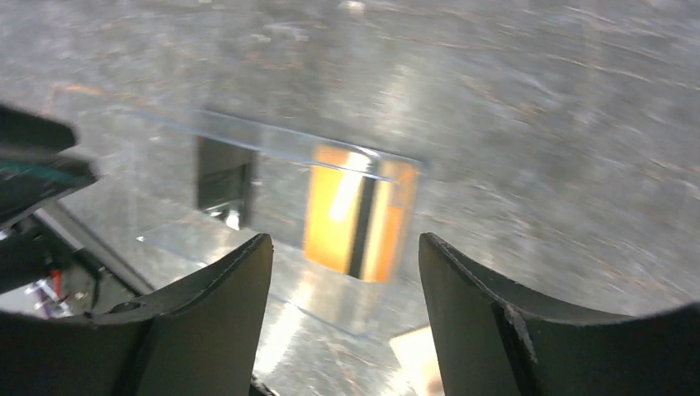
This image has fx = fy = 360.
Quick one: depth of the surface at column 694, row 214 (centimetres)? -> Somewhere near 17.1 cm.
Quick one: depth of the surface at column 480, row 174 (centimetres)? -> 21.0 cm or so.
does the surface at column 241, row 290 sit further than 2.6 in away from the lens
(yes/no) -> Yes.
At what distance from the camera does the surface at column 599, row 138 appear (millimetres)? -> I'd say 180 mm.
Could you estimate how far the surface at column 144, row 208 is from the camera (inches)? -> 14.1 in from the camera.
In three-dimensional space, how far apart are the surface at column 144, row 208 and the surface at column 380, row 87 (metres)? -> ~0.276 m
